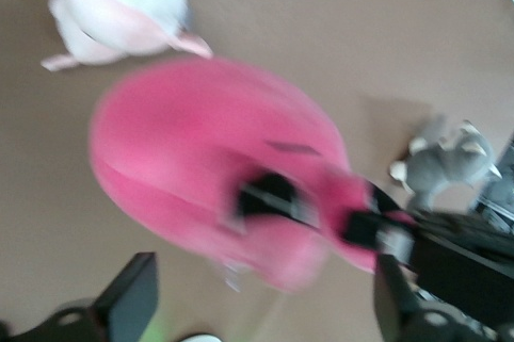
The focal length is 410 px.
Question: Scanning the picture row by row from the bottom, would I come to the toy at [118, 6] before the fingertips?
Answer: No.

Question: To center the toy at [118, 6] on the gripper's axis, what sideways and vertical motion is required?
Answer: Left: 13.9 centimetres, then up: 14.8 centimetres.

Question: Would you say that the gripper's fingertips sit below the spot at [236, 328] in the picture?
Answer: No.

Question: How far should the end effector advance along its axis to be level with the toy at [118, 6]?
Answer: 20.4 centimetres.

